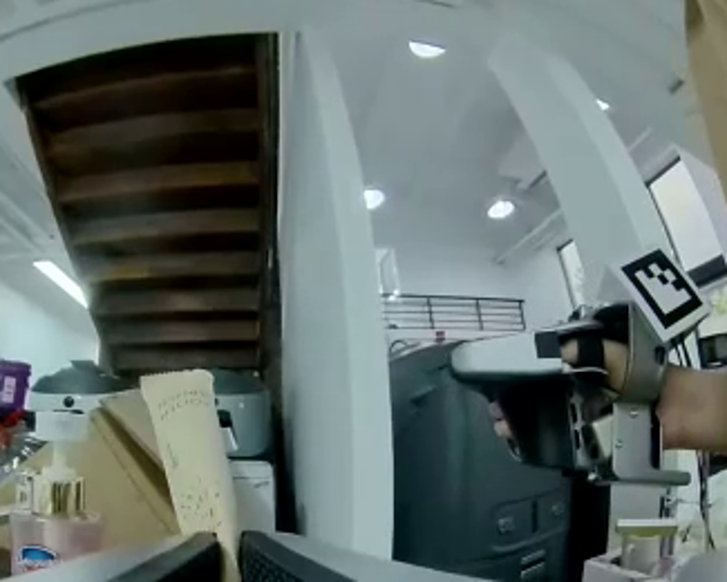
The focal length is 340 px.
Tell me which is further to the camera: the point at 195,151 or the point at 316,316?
the point at 195,151

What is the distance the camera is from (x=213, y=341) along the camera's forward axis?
2338 millimetres

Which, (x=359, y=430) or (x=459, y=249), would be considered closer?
(x=359, y=430)

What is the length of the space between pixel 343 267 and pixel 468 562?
0.84 m

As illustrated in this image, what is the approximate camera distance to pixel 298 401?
5.122 ft

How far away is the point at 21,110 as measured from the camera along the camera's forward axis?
43.92 inches

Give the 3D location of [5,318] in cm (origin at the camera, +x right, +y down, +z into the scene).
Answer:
(-333.4, 9.8, 203.8)

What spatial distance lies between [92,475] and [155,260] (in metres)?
1.88

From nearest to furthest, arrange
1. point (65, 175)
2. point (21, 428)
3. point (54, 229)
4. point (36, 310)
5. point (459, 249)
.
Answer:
point (21, 428) → point (65, 175) → point (54, 229) → point (36, 310) → point (459, 249)

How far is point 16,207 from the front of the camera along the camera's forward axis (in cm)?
162.2

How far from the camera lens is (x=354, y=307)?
0.89 m

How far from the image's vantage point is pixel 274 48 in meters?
1.47

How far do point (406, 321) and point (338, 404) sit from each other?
7.08 m

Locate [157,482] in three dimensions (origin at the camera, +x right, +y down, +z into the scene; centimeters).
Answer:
(-29.8, 29.3, 39.3)

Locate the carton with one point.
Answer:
[191,460]

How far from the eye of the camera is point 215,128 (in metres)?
1.60

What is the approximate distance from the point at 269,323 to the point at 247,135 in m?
1.23

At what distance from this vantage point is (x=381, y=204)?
18.981ft
